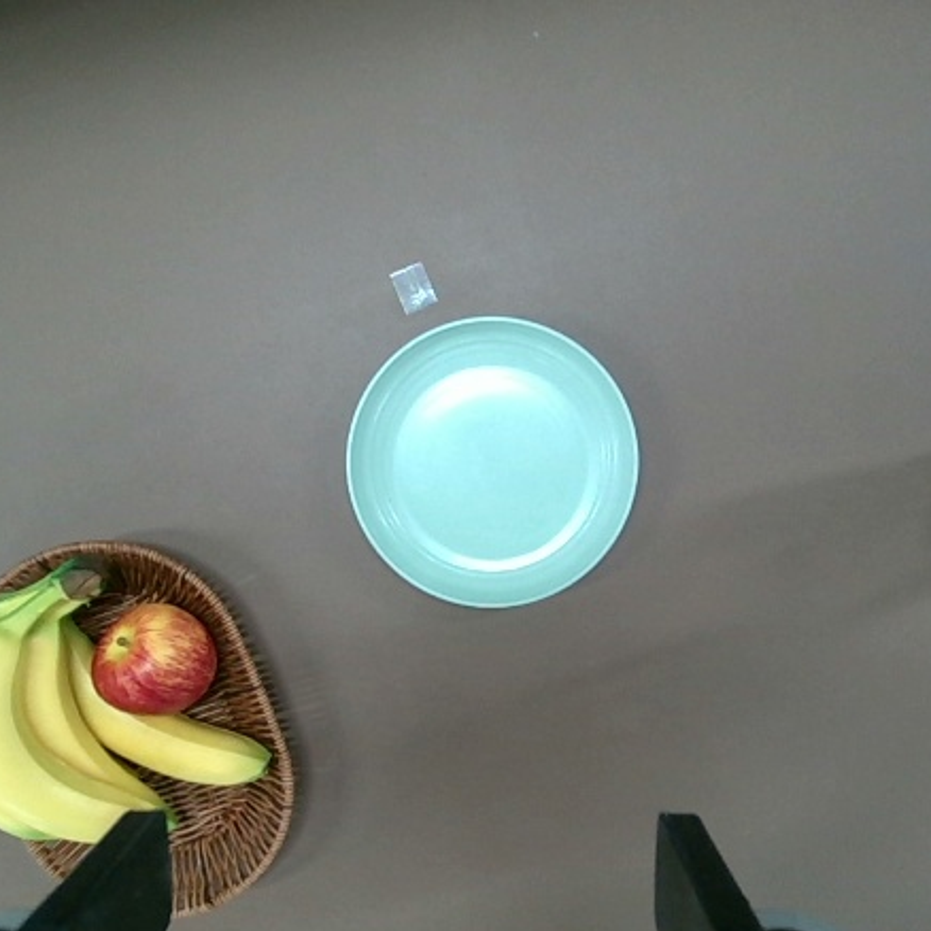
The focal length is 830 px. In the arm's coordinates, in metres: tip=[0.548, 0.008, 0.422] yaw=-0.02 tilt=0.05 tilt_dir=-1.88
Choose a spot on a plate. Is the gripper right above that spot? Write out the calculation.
Plate: at (492, 436)
Where the gripper would land: (462, 524)
Gap right in the image ≈ 0.022 m
Gap up in the image ≈ 0.061 m
Image right, in the arm's axes = (cos(yaw), sin(yaw)) = (cos(-0.02), sin(-0.02)) = (1.000, -0.020)
Image up, in the arm's axes = (-sin(yaw), cos(yaw)) = (0.020, 1.000)
Move = gap right × image right + gap up × image up = 0.022 × (1.000, -0.020) + 0.061 × (0.020, 1.000) = (0.023, 0.061) m
New position = tip + move = (0.548, 0.008) + (0.023, 0.061) = (0.571, 0.069) m
Distance to move = √(0.023² + 0.061²) = 0.065 m
Lined up (within 0.02 m)? 0.065 ≥ 0.02, so no
